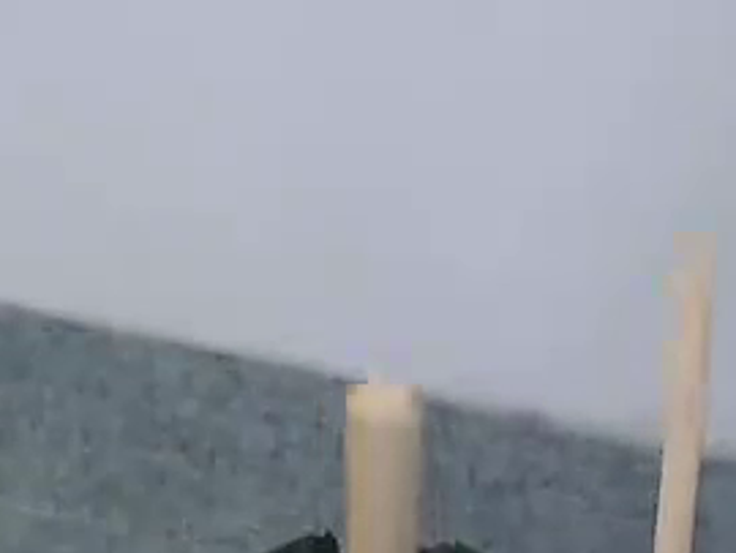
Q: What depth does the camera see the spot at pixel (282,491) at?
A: about 46.0 centimeters
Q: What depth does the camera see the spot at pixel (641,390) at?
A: about 47.8 centimeters
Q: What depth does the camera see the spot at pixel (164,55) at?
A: about 42.4 centimeters
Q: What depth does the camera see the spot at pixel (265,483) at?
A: about 46.2 centimeters
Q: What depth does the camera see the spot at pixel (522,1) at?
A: about 38.2 centimeters
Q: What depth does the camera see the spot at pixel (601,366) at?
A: about 47.3 centimeters
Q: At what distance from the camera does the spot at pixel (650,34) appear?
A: about 38.0 centimeters
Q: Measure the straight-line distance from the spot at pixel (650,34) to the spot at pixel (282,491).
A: about 21.2 centimeters
